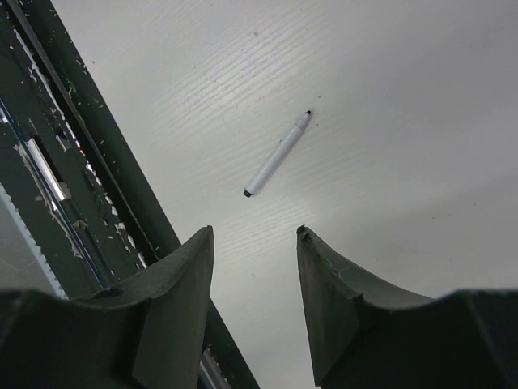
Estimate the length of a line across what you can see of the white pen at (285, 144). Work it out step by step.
Physical size: about 8.5 cm
Endpoints: (246, 196), (310, 112)
Apparent size = sqrt((310 - 246)^2 + (196 - 112)^2) = 106 px
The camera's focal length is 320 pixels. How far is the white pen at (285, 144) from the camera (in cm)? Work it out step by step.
Distance = focal length * physical size / apparent size = 320 * 8.5 / 106 = 25.7 cm
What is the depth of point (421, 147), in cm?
22.9
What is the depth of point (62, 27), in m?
0.300
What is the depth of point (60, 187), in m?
0.320
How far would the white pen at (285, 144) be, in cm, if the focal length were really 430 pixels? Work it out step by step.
Distance = focal length * physical size / apparent size = 430 * 8.5 / 106 = 34.5 cm
